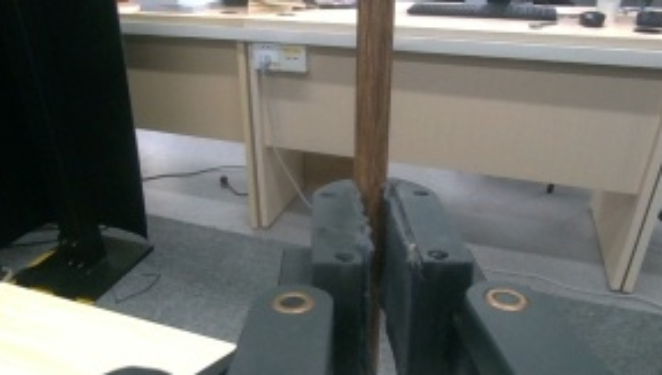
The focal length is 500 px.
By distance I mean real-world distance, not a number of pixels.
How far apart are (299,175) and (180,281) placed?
0.691m

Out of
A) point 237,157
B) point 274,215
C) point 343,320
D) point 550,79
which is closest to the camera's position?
point 343,320

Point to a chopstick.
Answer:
(371,60)

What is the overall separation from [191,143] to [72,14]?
1415mm

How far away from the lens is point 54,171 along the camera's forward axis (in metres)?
1.399

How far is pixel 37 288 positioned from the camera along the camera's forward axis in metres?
1.496

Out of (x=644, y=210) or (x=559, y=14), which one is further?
(x=559, y=14)

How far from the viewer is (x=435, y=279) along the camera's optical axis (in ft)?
0.253

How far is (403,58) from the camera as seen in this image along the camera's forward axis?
1.413 m

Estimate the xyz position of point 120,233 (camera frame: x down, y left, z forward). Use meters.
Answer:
(0.166, 0.757, 1.779)

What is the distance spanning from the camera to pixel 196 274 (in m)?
1.591

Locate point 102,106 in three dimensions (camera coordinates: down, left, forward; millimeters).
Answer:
(-215, 613, 1325)

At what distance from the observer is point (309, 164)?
2.066 metres

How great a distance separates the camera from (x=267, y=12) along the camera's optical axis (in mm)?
1611

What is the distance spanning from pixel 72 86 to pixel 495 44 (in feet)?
3.674

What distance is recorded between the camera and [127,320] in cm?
47.4

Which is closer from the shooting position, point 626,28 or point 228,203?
point 626,28

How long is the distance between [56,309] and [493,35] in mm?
1195
